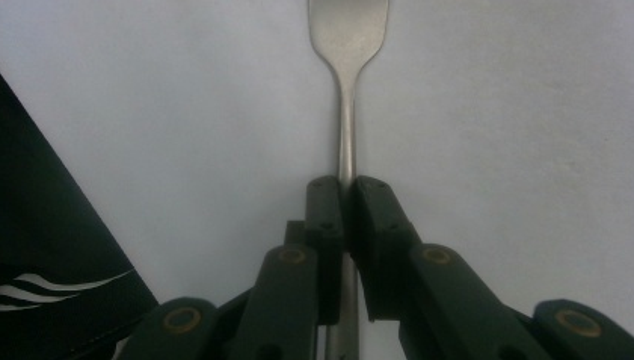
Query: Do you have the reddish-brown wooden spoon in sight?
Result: nope
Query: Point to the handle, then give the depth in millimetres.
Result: column 346, row 150, 100 millimeters
